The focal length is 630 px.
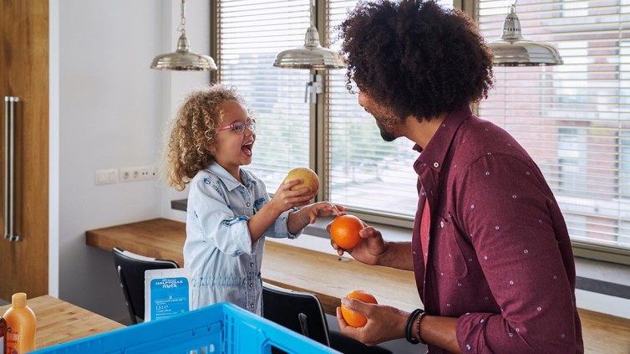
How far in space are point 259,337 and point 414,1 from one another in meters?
0.73

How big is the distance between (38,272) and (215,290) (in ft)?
6.98

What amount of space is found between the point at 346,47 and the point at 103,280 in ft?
9.78

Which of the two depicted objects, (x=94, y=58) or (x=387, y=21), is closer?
(x=387, y=21)

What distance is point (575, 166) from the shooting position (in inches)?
108

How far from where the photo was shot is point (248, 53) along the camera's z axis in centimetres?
395

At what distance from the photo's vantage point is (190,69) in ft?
9.62

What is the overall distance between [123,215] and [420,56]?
3.03 m

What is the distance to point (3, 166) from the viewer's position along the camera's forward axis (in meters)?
3.80

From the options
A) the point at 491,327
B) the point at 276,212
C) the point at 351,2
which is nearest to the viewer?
the point at 491,327

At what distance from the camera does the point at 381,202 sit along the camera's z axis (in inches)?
134

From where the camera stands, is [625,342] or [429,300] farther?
[625,342]

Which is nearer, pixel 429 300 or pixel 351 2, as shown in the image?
pixel 429 300

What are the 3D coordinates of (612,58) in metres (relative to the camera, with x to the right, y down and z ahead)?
(1.23, -0.49, 2.61)

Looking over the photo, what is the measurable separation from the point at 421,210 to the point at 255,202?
99 cm

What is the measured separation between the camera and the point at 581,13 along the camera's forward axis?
105 inches

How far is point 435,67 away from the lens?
1.23 m

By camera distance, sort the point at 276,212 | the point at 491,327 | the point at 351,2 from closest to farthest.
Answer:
the point at 491,327, the point at 276,212, the point at 351,2

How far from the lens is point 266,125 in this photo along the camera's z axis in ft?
12.8

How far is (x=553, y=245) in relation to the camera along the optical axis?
1081 mm

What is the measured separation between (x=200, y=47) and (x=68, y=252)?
151cm

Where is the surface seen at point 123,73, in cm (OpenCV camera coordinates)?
(-114, -62, 376)

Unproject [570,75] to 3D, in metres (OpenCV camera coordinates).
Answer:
(1.10, -0.44, 2.73)
